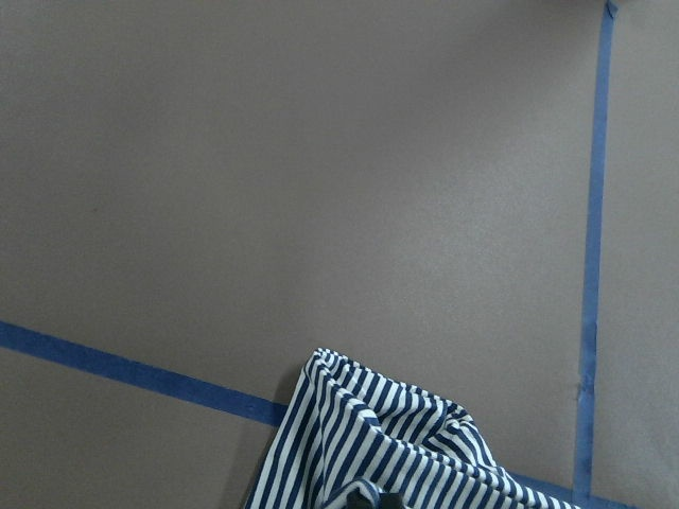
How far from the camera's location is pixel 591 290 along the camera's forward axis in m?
0.28

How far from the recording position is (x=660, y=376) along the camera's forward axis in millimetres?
276

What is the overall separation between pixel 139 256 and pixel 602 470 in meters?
0.25

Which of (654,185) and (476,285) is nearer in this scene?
(476,285)

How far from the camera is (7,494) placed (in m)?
0.19

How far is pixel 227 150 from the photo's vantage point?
0.857 ft

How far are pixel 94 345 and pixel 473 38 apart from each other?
29.1cm

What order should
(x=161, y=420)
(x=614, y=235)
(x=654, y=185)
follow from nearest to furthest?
(x=161, y=420)
(x=614, y=235)
(x=654, y=185)

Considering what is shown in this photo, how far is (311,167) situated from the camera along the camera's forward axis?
0.27m

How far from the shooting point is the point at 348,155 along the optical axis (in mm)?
276

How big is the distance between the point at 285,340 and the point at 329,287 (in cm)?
3.5

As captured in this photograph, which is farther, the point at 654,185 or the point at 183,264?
the point at 654,185

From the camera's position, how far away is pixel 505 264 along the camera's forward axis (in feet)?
0.91

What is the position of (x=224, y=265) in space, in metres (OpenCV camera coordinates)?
(-0.056, 0.004, 0.240)

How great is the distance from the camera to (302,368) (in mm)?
227

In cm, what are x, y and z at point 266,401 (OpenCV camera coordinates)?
(-3.3, 6.5, 22.4)

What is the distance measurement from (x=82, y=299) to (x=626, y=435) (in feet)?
0.92

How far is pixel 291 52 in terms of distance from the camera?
291 mm

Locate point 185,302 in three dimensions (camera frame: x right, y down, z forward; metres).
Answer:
(-0.072, 0.021, 0.230)

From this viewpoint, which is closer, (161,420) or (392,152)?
(161,420)

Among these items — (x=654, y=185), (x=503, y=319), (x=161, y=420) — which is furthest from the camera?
(x=654, y=185)

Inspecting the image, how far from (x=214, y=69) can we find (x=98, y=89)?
0.203 ft

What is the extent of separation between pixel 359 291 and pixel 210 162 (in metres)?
0.10
